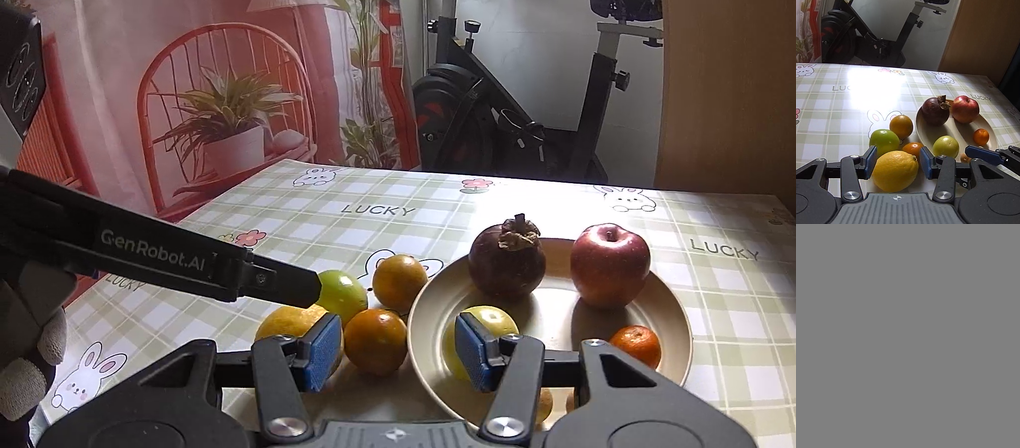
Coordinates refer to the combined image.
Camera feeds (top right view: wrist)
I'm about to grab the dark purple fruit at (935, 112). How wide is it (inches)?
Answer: About 2.2 inches, judging by the image.
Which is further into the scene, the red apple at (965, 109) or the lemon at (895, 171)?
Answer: Farther: the red apple
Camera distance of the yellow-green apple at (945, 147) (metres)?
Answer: Looks like 0.242 metres.
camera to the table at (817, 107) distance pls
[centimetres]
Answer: That's 30.7 centimetres.
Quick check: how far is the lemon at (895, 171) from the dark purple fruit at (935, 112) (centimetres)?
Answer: Approximately 15.2 centimetres.
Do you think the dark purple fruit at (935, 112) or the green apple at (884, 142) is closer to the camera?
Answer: Looks like the green apple.
